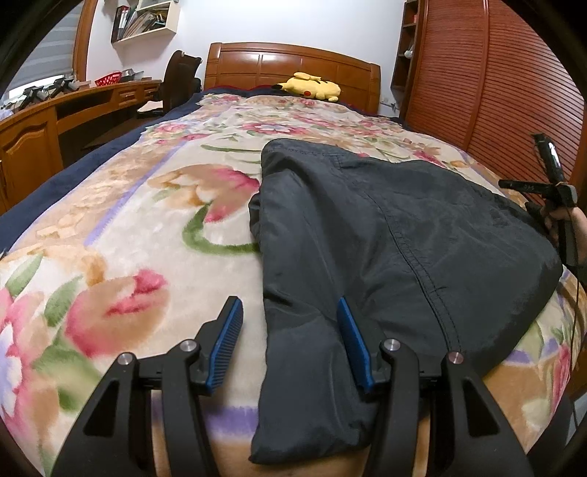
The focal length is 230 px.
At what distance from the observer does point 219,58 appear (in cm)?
125.9

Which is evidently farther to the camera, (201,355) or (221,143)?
(221,143)

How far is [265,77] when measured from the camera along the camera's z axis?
4.573 ft

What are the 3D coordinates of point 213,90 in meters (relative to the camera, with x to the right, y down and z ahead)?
(-0.538, -1.064, 1.226)

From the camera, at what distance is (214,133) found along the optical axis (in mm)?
505

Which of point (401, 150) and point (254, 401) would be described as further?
point (401, 150)

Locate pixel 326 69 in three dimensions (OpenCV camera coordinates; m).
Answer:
(0.286, -1.422, 1.419)

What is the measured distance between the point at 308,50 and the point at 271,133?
1.536 metres

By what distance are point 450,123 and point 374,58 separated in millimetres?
1058

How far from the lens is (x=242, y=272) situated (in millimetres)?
161

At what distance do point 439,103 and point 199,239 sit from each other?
1.638 metres

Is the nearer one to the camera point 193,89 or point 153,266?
point 153,266

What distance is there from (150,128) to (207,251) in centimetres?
64.4

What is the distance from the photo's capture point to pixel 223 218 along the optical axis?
218 mm

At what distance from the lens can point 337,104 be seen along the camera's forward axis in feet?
4.450

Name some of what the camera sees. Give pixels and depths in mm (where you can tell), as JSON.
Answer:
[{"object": "dark trousers", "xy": [367, 235]}, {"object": "headboard", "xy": [294, 70], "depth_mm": 1395}]

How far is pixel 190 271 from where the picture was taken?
0.152 metres

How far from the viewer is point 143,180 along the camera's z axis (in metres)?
0.266
